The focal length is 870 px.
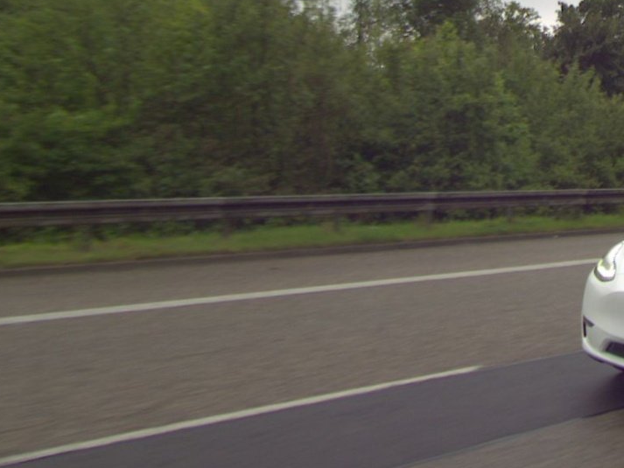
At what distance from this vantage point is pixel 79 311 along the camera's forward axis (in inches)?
342

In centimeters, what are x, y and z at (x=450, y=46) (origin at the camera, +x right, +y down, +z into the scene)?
(380, -496, 2336)

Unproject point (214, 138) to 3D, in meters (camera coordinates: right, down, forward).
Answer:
(-1.88, -1.87, 17.90)

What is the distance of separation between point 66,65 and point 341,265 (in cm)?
707

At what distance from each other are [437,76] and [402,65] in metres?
0.88

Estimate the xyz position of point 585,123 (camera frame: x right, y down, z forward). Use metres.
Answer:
(7.81, -3.01, 23.82)

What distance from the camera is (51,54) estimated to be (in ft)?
61.1

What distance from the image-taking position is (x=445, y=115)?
921 inches

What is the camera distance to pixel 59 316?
850 cm

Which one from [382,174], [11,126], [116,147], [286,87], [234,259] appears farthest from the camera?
[382,174]

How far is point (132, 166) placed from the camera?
629 inches

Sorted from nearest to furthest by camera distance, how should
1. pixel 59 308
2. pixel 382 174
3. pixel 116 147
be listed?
pixel 59 308 < pixel 116 147 < pixel 382 174

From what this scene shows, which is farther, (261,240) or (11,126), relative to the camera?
(11,126)

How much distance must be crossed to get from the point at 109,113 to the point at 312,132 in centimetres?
415

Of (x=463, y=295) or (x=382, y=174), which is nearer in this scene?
(x=463, y=295)

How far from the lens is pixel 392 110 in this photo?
19.6m

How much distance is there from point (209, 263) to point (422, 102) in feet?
31.8

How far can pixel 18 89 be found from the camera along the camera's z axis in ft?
60.8

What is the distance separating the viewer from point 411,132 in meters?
20.0

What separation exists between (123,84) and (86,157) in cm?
267

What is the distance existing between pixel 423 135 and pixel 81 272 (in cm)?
1019

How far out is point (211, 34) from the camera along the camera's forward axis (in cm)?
1742
